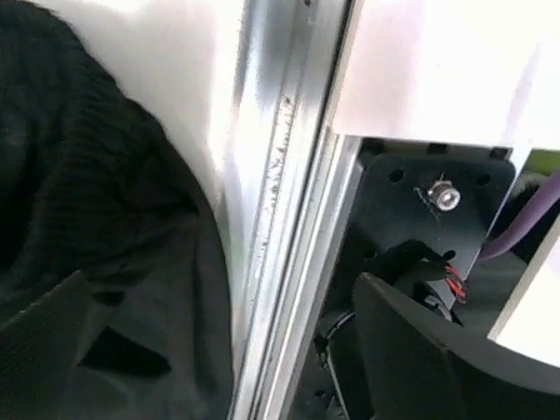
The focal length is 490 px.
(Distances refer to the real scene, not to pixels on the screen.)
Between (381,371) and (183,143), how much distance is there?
0.368 feet

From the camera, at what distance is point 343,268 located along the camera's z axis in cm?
23.6

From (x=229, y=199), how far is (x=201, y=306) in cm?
6.0

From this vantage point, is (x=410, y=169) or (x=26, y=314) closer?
(x=26, y=314)

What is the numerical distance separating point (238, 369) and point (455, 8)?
206mm

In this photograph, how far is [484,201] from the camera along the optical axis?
229 millimetres

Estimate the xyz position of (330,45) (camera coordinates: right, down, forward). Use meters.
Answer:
(0.019, -0.061, 0.186)

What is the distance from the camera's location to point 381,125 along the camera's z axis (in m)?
0.199

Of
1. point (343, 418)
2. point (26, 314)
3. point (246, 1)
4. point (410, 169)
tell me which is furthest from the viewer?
point (343, 418)

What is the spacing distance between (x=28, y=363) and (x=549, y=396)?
0.100m

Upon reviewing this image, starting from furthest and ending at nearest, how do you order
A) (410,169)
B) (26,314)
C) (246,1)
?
(410,169)
(246,1)
(26,314)

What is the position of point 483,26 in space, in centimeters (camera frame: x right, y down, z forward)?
(7.3, -6.6, 18.4)

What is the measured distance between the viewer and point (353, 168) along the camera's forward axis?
213 mm

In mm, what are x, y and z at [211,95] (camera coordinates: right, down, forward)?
(-25, -42, 181)

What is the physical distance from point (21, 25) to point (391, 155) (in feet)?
0.474

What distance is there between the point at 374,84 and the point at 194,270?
0.110 metres

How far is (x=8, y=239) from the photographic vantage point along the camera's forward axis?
0.186 meters

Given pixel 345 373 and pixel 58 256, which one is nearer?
pixel 58 256

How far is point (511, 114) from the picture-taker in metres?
0.207

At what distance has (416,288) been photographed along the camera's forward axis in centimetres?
24.3

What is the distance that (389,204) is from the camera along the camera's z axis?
0.219 metres

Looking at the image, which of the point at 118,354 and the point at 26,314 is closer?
the point at 26,314

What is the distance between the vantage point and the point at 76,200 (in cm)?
18.0
